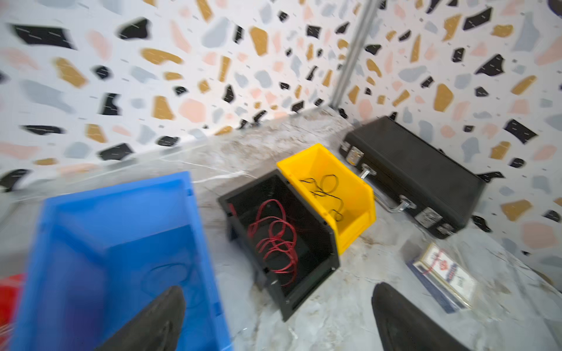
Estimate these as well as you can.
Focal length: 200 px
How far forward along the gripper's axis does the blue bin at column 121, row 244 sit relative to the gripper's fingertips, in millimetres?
164 millimetres

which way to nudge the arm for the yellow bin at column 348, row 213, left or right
right

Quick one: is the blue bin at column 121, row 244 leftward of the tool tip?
yes

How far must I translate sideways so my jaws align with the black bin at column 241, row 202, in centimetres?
left 6.1 centimetres

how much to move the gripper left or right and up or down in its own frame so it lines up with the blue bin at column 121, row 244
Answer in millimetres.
left 236 millimetres and down 124 millimetres

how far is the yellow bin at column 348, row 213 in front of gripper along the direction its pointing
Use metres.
0.262 metres

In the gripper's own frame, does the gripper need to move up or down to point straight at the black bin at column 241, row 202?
down

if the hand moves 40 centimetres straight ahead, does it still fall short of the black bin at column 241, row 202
no

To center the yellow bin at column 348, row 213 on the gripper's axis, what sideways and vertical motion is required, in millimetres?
right 142 millimetres and down 143 millimetres

